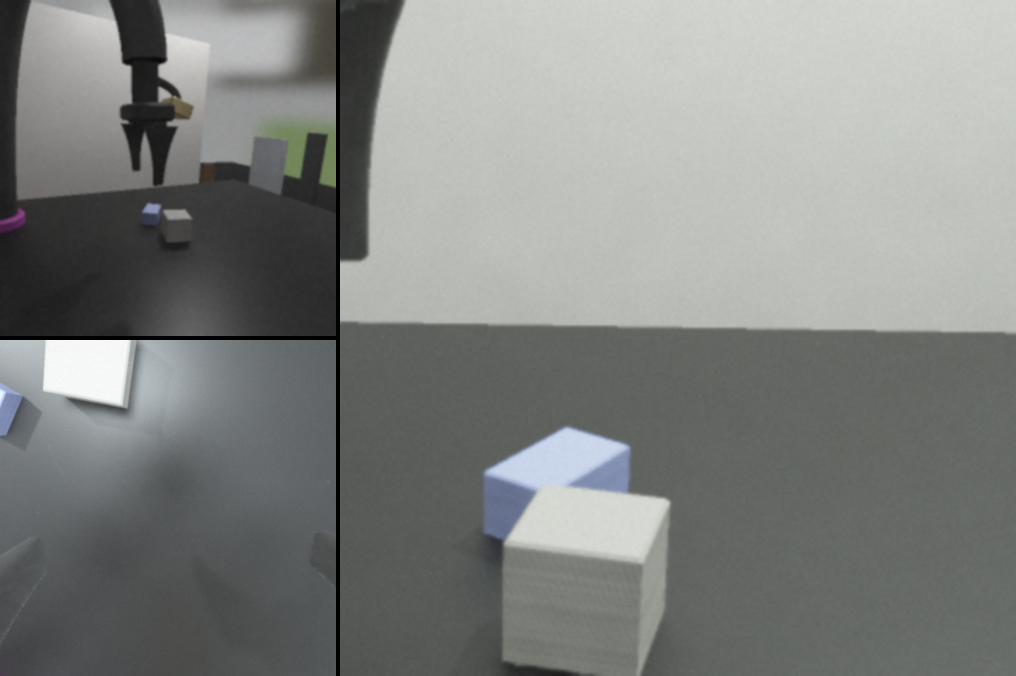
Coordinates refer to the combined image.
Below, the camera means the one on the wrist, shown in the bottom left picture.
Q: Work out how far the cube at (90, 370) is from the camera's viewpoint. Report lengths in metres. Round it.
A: Maybe 0.17m.
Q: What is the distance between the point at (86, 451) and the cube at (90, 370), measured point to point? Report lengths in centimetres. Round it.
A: It's about 7cm.
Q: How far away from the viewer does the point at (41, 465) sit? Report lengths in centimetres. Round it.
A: 23cm.
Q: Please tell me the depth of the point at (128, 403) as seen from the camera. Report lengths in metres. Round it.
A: The depth is 0.22m.
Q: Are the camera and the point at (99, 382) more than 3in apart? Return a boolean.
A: True
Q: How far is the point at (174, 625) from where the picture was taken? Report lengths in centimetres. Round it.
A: Roughly 28cm.
